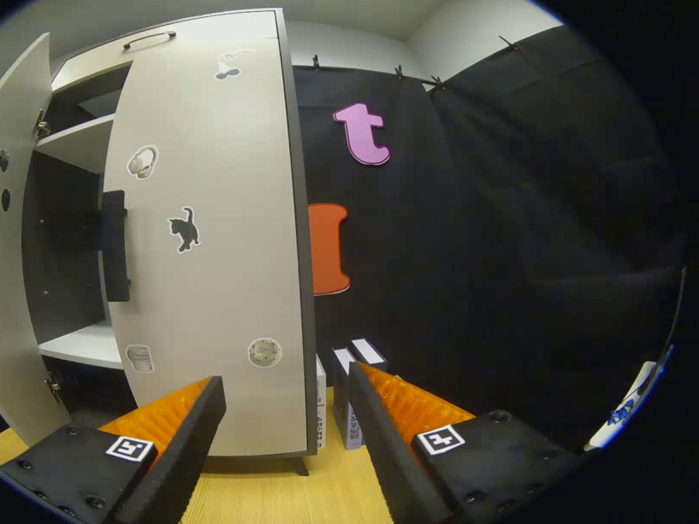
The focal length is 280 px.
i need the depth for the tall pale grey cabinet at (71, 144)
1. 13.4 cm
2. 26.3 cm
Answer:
2
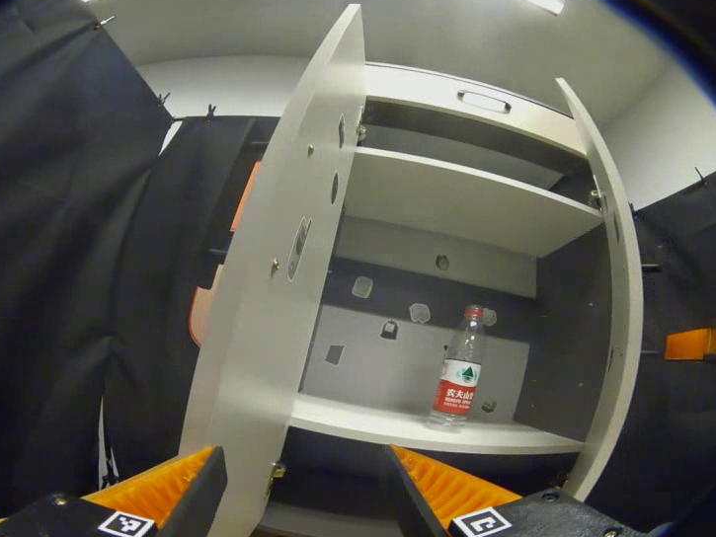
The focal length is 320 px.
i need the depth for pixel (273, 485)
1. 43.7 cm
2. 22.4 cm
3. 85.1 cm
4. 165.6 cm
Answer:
1
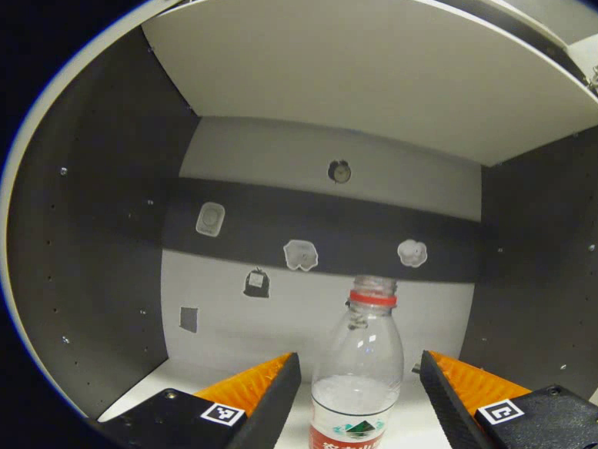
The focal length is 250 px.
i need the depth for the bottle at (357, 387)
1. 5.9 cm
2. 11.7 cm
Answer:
2
